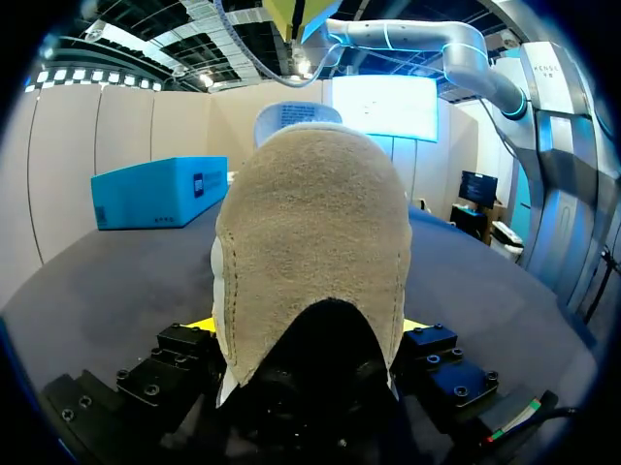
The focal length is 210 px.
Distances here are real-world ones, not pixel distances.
Distance (the spot at pixel column 247, row 354, the spot at pixel column 460, row 305): 8.4 inches
the spot at pixel column 326, row 152 camera distance: 2.7 inches
distance camera to the spot at pixel column 349, row 206: 2.8 inches
the spot at pixel column 162, row 175 distance from viewpoint: 12.1 inches
range to the spot at pixel column 460, row 305: 6.6 inches
